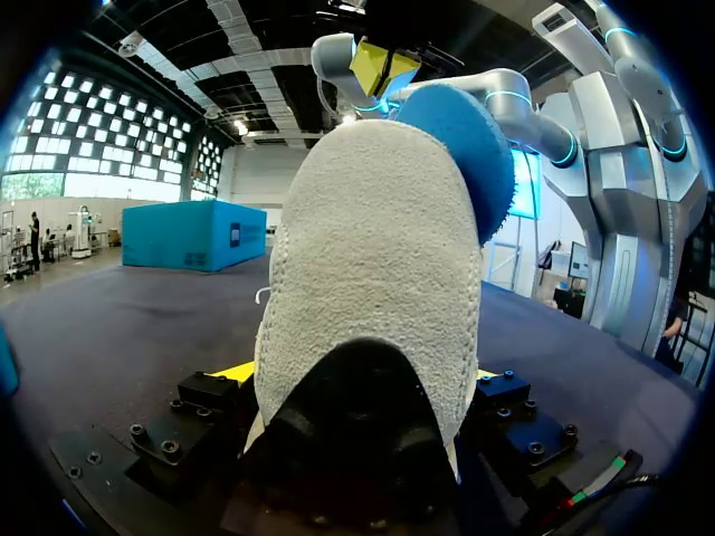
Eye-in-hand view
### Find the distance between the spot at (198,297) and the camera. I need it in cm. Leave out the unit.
25.3

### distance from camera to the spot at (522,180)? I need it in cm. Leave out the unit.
161.7

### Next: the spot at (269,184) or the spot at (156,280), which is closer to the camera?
spot at (156,280)

